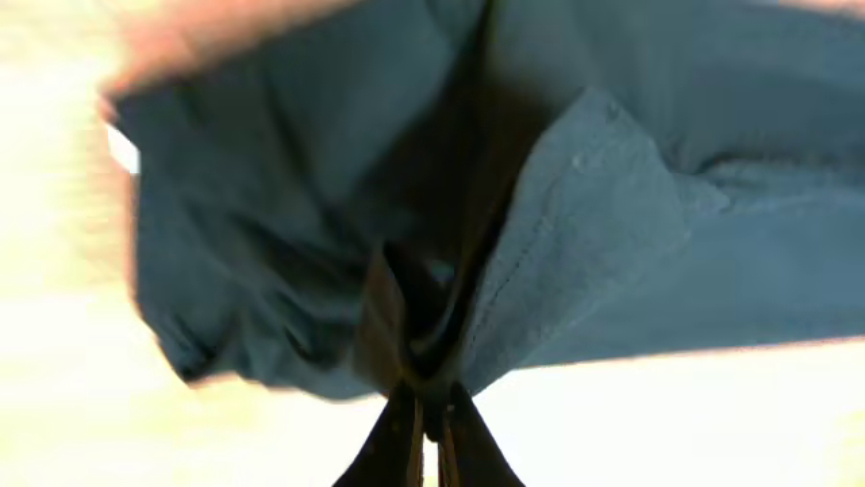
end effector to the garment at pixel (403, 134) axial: 16.0 cm
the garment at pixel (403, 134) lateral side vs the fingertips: left
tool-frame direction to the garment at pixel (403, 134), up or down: up
